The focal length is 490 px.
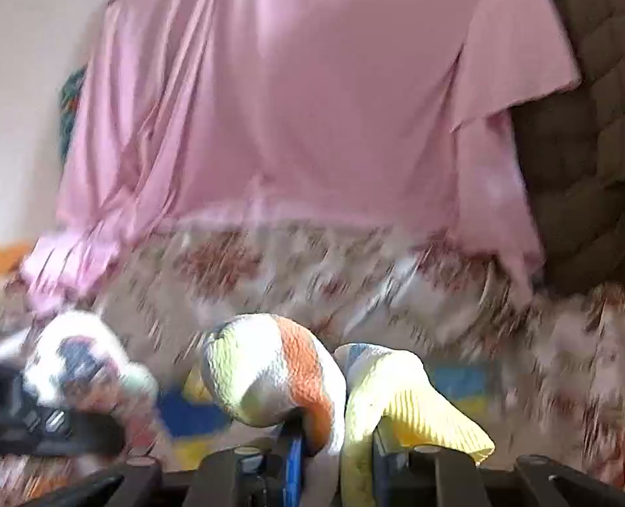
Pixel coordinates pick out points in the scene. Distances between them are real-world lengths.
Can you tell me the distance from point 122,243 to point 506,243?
727 millimetres

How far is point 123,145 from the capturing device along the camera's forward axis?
115.0 cm

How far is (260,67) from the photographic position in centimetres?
106.1

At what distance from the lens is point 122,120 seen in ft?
3.768

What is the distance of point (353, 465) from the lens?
111 mm

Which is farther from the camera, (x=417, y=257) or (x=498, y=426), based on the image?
(x=417, y=257)

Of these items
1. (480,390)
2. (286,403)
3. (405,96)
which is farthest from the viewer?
(405,96)

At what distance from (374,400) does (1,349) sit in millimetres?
561

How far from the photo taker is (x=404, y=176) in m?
1.024

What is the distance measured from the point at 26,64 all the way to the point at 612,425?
5.331ft

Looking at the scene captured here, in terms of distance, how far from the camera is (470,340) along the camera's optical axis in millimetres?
593

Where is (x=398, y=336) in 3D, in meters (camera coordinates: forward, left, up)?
(0.595, -0.107, -0.103)

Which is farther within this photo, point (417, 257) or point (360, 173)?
point (360, 173)

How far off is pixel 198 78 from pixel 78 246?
48.9cm

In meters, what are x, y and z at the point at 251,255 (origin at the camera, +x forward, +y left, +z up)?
(0.762, 0.095, -0.003)

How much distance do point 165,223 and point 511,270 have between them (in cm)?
62.8

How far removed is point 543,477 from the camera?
0.074 metres

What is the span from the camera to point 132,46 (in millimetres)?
1156

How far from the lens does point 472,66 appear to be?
823mm

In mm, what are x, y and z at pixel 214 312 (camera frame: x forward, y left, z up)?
(661, 135, -79)

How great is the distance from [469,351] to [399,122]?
618mm

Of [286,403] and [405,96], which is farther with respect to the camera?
[405,96]

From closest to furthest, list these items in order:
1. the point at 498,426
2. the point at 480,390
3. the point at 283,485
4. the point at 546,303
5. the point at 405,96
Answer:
the point at 283,485
the point at 498,426
the point at 480,390
the point at 546,303
the point at 405,96
